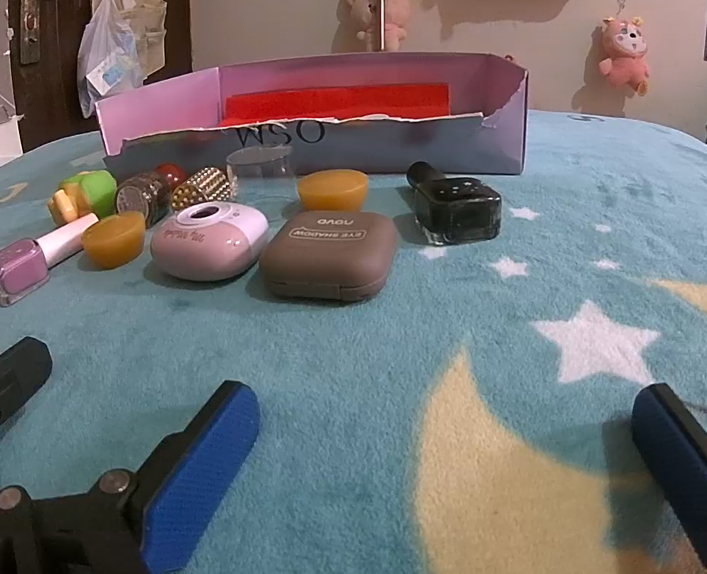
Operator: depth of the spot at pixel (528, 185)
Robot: 253 millimetres.
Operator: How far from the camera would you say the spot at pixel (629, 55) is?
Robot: 997 millimetres.
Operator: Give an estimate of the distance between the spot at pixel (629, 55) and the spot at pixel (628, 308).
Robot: 1293 millimetres.
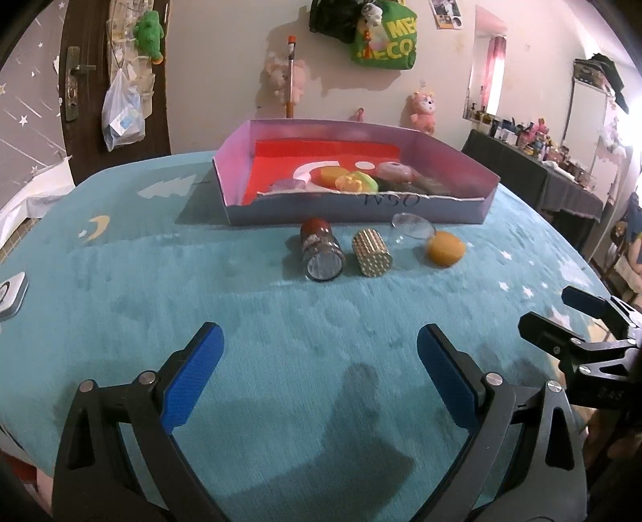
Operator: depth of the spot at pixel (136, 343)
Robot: 121 millimetres.
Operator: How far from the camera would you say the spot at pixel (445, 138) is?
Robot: 1286 millimetres.
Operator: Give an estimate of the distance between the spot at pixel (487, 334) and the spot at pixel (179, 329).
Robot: 214 millimetres.
